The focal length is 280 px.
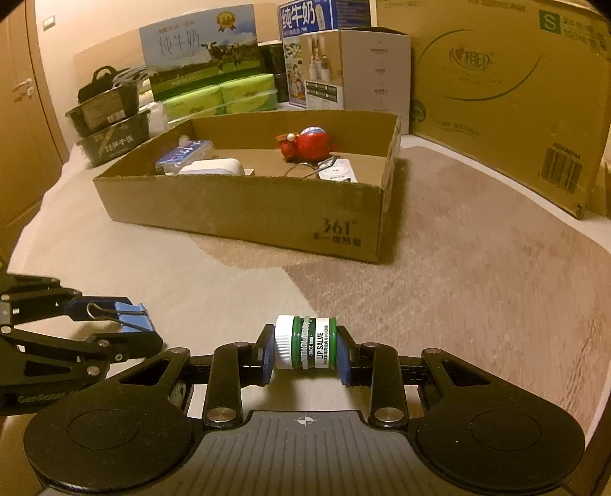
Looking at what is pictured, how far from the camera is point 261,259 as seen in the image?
232 mm

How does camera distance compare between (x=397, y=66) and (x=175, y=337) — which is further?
(x=397, y=66)

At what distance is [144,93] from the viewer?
1.908ft

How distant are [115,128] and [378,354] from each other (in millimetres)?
707

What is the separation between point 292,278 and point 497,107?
0.351 metres

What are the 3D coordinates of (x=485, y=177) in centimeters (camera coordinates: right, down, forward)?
(24.1, -11.5, 31.3)

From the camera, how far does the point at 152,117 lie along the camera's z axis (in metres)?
0.618

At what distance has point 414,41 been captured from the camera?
322mm

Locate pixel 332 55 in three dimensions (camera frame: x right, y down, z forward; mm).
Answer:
(38, -294, 322)

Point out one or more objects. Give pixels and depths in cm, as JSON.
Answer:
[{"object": "red toy", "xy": [307, 144], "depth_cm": 33.0}, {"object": "salve jar", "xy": [306, 347], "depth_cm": 12.9}]

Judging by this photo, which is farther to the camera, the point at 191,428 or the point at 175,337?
the point at 175,337

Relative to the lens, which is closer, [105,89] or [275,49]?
[275,49]

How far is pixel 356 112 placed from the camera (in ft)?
1.070

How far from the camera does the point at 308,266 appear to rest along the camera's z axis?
8.74 inches

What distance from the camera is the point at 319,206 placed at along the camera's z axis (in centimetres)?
19.6

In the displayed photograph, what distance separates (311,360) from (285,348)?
1.4 cm

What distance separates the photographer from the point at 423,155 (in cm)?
36.3

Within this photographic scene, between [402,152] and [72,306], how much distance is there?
0.419 m
